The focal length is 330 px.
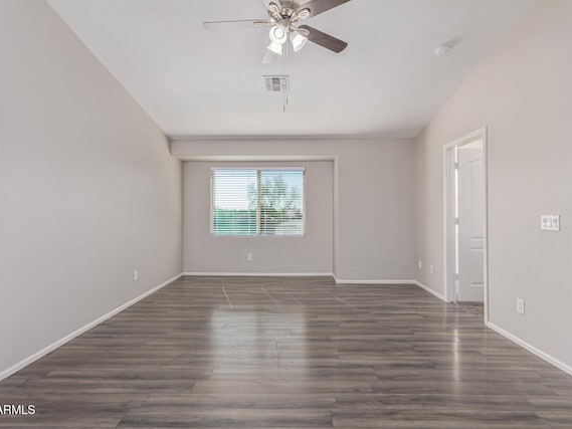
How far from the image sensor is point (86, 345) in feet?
9.58

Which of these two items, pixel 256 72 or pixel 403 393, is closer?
pixel 403 393

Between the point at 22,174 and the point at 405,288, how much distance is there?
16.3 feet

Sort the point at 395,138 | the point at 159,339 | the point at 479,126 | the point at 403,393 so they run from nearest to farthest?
the point at 403,393 → the point at 159,339 → the point at 479,126 → the point at 395,138

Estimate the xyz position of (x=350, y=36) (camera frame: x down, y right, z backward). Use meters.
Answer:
(-1.72, 0.62, -3.18)

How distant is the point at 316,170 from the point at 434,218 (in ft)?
7.84

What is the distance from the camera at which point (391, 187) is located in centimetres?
563

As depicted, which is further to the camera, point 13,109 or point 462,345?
point 462,345

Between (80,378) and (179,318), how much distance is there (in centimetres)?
140

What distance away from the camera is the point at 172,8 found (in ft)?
9.30

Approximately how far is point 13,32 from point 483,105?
168 inches

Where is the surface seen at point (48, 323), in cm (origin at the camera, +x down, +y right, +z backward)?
(91, -200, -276)

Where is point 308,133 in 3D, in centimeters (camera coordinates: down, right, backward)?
(-133, 36, -538)

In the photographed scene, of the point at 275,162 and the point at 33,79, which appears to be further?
the point at 275,162

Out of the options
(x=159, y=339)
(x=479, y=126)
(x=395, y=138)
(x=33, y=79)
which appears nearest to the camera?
(x=33, y=79)

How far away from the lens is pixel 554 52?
257cm

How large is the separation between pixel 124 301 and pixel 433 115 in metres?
4.89

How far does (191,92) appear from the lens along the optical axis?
415cm

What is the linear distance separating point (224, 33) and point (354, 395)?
3224 millimetres

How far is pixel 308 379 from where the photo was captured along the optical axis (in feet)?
7.52

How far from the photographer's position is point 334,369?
2.44 metres

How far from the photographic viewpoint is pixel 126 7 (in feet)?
9.22

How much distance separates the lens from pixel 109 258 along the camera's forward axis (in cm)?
372
